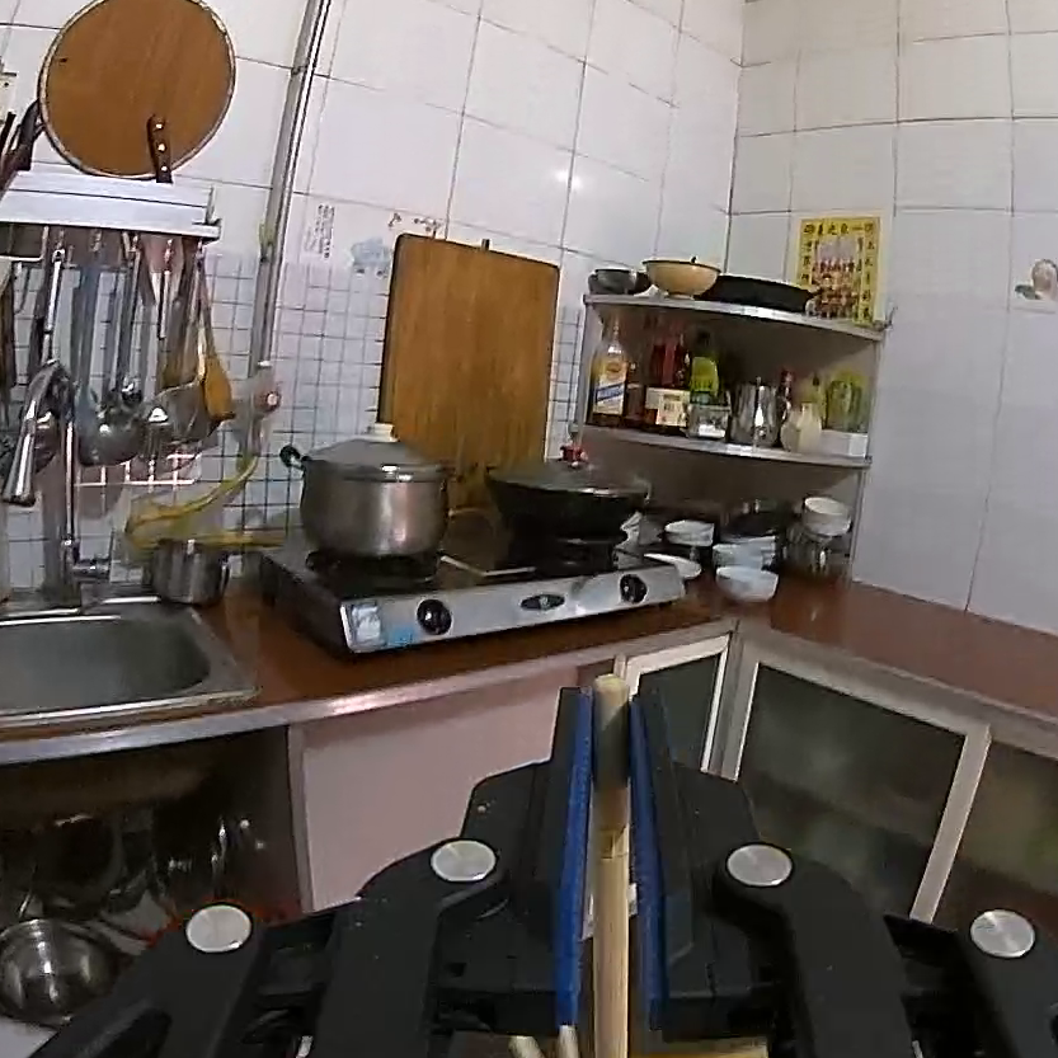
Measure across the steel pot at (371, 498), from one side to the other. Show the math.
True size ≈ 19.4 cm
Opposite edges: (356, 438), (385, 558)
Size in pixels = √((385 - 356)² + (558 - 438)²) = 123 px
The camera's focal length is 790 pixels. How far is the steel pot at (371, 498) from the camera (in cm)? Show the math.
Distance from the camera = focal length × true size / size in pixels = 790 × 19.4 / 123 = 124.6 cm
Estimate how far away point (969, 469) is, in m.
1.751
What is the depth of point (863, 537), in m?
1.968
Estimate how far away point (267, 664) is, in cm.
99.9
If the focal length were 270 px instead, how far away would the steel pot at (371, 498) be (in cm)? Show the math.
Distance from the camera = focal length × true size / size in pixels = 270 × 19.4 / 123 = 42.6 cm
